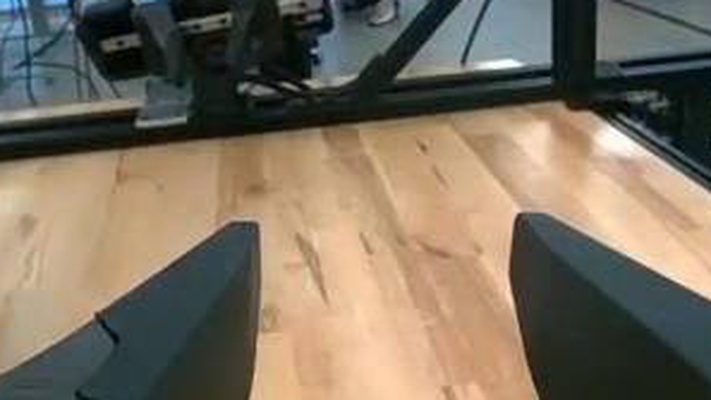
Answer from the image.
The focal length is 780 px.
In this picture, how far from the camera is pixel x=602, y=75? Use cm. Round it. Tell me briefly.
The distance from the camera to pixel x=602, y=75 is 82 cm.

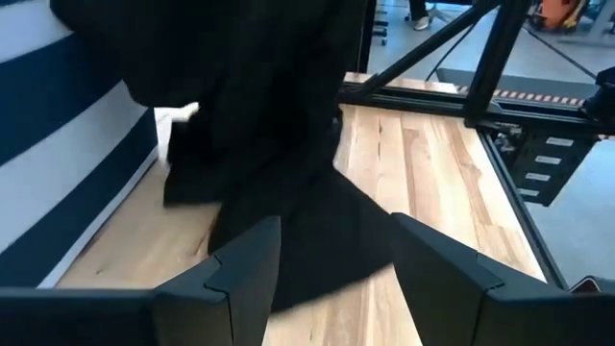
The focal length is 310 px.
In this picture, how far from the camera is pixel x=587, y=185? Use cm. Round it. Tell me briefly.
The distance from the camera to pixel x=587, y=185 is 167 cm.

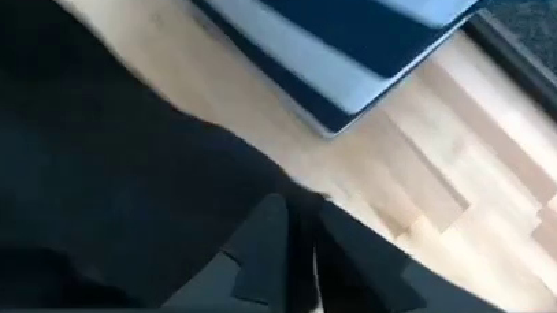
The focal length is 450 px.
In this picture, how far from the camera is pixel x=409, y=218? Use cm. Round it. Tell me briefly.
The distance from the camera to pixel x=409, y=218 is 41 cm.

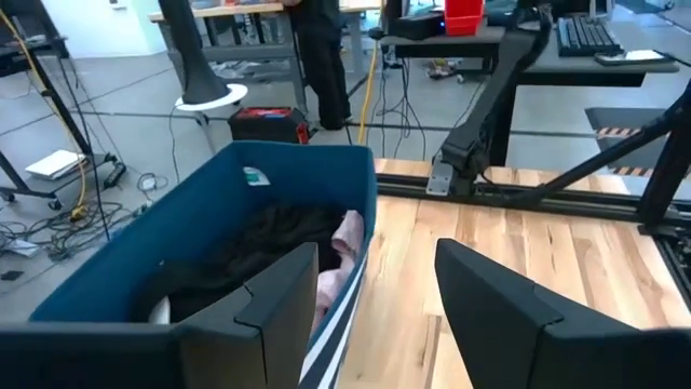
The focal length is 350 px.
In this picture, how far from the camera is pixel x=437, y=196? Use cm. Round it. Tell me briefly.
The distance from the camera to pixel x=437, y=196 is 86 cm.

